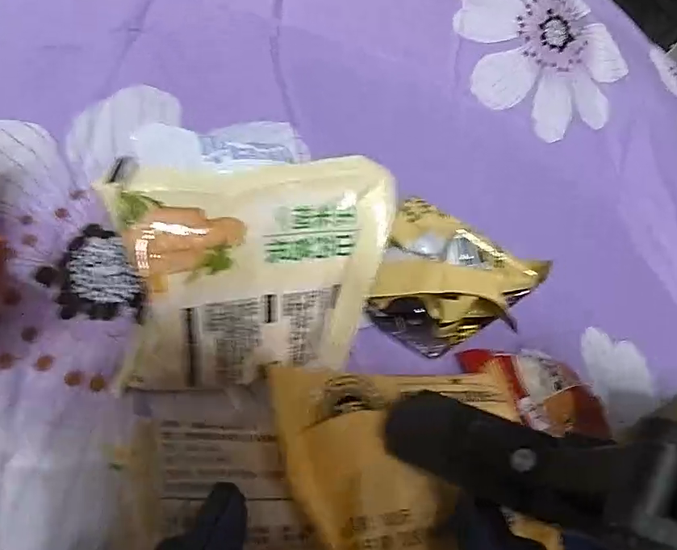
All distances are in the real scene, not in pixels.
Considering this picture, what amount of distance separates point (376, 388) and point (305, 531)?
0.144ft

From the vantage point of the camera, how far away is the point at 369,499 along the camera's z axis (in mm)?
103

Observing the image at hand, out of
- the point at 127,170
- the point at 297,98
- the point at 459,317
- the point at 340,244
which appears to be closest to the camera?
the point at 127,170

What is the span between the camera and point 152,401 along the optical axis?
0.471ft

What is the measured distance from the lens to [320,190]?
5.95 inches

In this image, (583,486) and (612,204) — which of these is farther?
(612,204)

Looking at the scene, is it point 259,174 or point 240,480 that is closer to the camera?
point 240,480

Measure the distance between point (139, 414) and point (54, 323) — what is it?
0.044 meters

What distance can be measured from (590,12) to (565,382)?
510mm

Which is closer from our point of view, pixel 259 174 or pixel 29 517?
pixel 29 517

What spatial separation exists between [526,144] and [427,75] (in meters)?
0.117

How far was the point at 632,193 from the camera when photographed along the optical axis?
1.682ft

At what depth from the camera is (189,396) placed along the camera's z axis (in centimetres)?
14.2

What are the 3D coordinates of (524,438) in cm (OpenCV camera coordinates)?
(3.9, 3.3, 9.4)

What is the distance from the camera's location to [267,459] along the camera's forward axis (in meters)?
0.131

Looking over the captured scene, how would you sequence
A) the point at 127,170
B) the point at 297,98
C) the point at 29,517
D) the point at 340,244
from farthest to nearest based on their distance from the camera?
1. the point at 297,98
2. the point at 340,244
3. the point at 127,170
4. the point at 29,517

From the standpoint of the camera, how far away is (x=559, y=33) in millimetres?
463

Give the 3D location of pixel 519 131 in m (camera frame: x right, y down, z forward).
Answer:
(0.173, -0.147, 0.453)

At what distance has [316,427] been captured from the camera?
117 mm

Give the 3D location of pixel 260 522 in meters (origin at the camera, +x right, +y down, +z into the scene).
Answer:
(-0.021, 0.064, 0.116)

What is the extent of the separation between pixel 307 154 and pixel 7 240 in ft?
0.551

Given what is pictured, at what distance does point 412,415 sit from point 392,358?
9.2 centimetres

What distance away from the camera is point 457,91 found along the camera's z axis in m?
0.433
